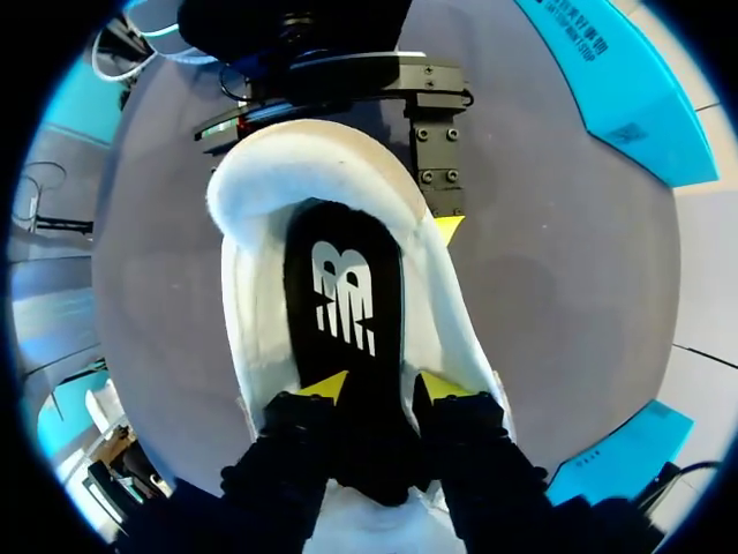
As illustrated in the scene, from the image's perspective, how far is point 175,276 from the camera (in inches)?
6.00

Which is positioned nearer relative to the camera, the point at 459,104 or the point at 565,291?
the point at 459,104

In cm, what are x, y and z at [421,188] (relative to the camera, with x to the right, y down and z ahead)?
(1.6, -4.3, 10.2)

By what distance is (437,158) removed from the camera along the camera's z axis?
98mm

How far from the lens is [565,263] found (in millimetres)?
165

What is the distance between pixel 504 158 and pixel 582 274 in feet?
0.409

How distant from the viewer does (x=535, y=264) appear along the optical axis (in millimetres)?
164

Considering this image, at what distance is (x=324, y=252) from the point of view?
0.368ft

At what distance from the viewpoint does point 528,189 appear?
159 millimetres

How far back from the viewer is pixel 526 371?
0.564 ft

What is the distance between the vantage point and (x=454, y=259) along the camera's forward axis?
6.34 inches

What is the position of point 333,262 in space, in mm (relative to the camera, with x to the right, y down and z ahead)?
(-24, -10, 113)

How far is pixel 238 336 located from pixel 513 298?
176mm

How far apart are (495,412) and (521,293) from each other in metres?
0.120

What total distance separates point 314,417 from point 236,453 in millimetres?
206

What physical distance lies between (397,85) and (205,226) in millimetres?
169

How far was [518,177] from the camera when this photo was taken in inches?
6.20

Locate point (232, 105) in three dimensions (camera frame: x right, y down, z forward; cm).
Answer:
(-13.7, -16.0, 14.1)

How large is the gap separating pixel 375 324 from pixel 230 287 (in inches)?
2.61

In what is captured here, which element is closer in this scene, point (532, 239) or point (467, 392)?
point (467, 392)

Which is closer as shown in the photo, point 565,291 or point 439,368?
point 439,368
